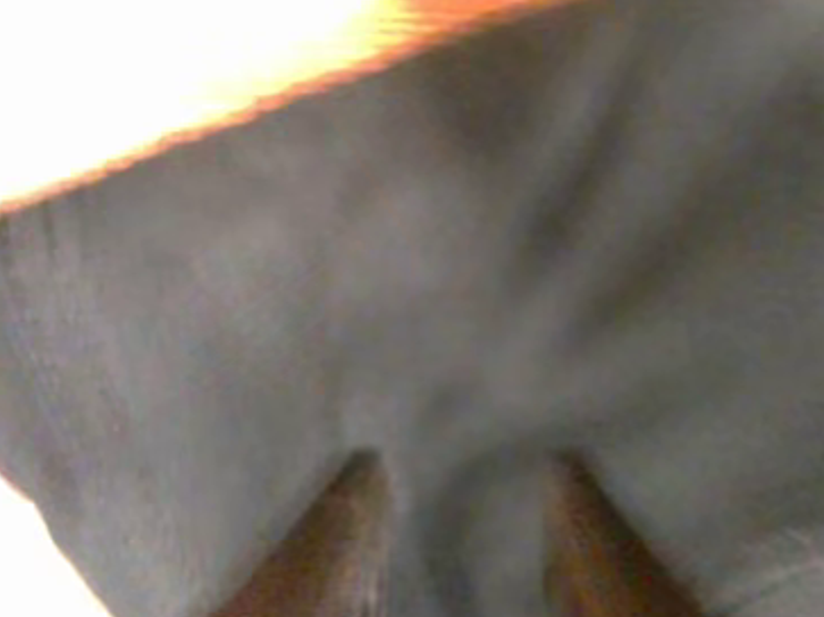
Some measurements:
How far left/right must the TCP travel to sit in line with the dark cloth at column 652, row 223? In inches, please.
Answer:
1.8 inches to the right
